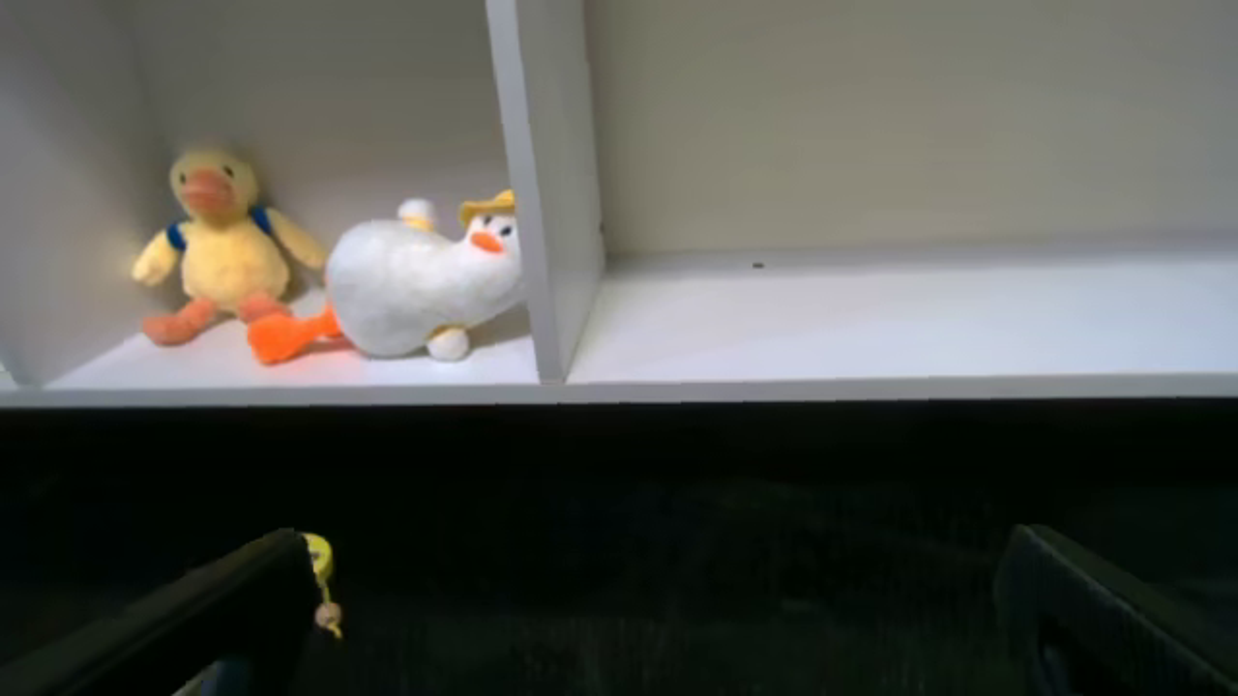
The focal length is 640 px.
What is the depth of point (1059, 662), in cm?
8.2
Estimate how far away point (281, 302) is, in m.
0.449
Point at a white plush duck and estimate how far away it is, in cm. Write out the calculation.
Position in the image: (418, 287)
Endpoints: (378, 220), (390, 357)
Apparent span = √((390 - 378)² + (357 - 220)²) = 138 px
Physical span ≈ 7.6 cm
Distance = focal length × physical span / apparent span = 640 × 7.6 / 138 = 35.2 cm
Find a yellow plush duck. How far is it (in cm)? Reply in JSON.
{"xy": [235, 269], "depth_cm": 42.1}
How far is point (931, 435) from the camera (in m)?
0.400
